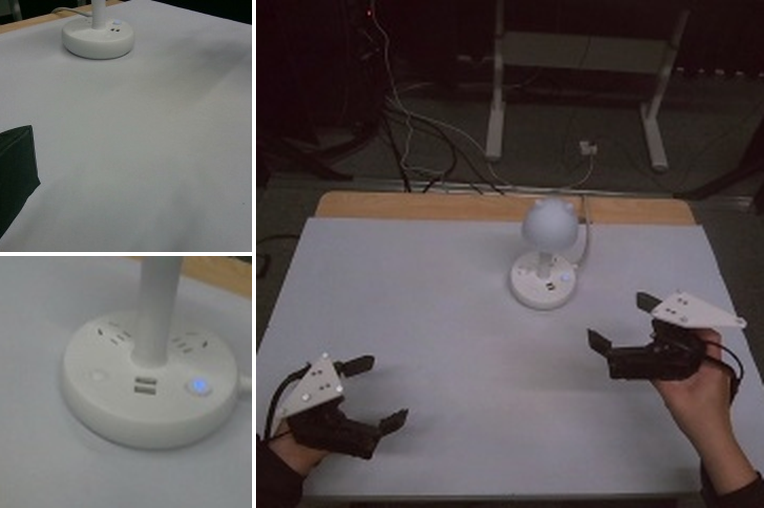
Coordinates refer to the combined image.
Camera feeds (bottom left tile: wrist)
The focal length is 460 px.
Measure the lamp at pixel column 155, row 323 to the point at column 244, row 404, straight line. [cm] 9.4 cm
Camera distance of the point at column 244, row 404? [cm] 33.4 cm
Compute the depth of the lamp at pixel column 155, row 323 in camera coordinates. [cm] 28.6 cm
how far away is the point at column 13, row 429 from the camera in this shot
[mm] 299 mm
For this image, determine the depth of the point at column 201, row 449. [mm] 302 mm
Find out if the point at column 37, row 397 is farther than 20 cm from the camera Yes
